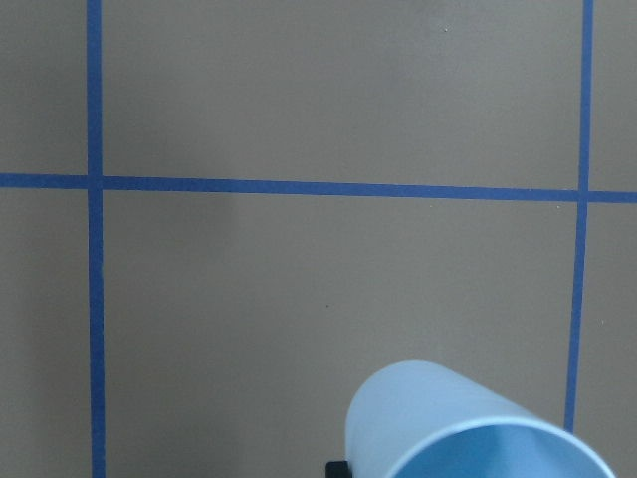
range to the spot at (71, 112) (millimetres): 349
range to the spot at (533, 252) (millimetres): 426
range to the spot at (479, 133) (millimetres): 409
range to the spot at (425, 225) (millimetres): 406
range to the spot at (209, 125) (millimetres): 368
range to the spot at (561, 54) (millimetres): 418
